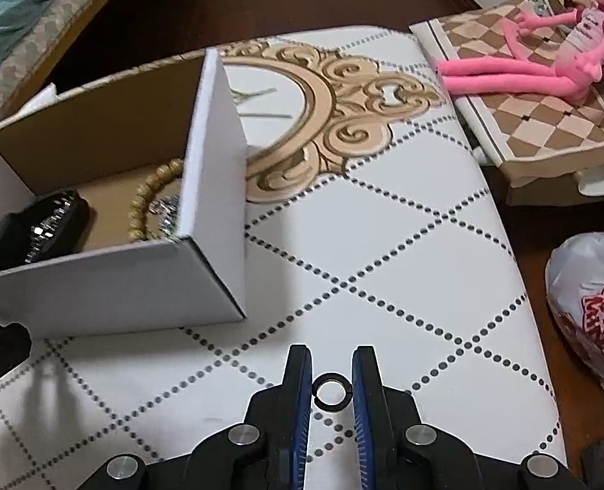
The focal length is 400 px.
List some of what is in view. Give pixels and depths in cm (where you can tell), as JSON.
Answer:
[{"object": "checkered box", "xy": [559, 128], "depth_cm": 51.0}, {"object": "pink plush toy", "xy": [559, 38]}]

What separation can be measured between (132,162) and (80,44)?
1.794m

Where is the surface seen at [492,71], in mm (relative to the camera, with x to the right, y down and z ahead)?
(329, -311, 594)

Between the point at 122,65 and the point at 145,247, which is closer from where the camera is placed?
the point at 145,247

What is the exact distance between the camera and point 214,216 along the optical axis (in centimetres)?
14.9

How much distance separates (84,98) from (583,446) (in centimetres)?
73.7

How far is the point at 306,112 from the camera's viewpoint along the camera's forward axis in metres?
0.253

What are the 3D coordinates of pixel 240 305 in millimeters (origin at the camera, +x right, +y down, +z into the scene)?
(-27, 27, 172)

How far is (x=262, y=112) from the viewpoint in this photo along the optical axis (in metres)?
0.259

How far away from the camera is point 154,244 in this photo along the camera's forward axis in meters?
0.122

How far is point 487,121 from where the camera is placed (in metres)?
0.553

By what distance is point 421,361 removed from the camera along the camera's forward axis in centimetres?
15.8

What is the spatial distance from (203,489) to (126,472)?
0.055ft

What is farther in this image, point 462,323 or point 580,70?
point 580,70

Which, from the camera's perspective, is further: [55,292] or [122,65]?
[122,65]

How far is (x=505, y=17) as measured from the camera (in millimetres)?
644

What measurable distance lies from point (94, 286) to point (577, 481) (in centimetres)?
16.4

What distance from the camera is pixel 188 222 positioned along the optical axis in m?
0.124
